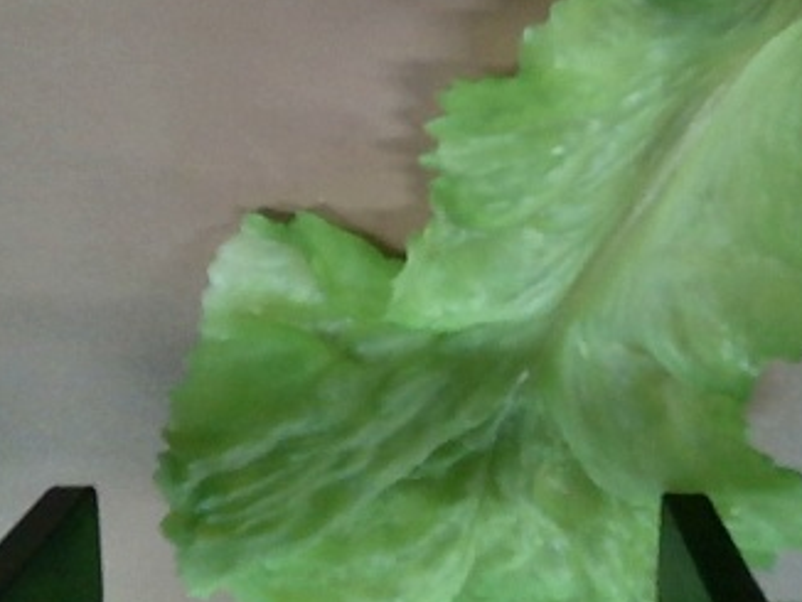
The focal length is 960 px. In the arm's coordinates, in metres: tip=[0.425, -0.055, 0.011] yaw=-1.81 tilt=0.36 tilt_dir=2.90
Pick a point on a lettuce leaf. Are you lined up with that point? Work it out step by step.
Lettuce leaf: at (421, 458)
Where the gripper would land: (388, 514)
Gap right in the image ~ 0.006 m
Gap up in the image ~ 0.017 m
Image right, in the arm's axes = (cos(yaw), sin(yaw)) = (cos(-1.81), sin(-1.81)) = (-0.237, -0.972)
Image up, in the arm's axes = (-sin(yaw), cos(yaw)) = (0.972, -0.237)
Move = gap right * image right + gap up * image up = 0.006 * (-0.237, -0.972) + 0.017 * (0.972, -0.237) = (0.015, -0.010) m
Goal = tip + move = (0.425, -0.055) + (0.015, -0.010) = (0.440, -0.065) m
Distance to move = sqrt(0.015**2 + (-0.010)**2) = 0.018 m
Lined up (within 0.02 m)? 0.018 < 0.02, so yes
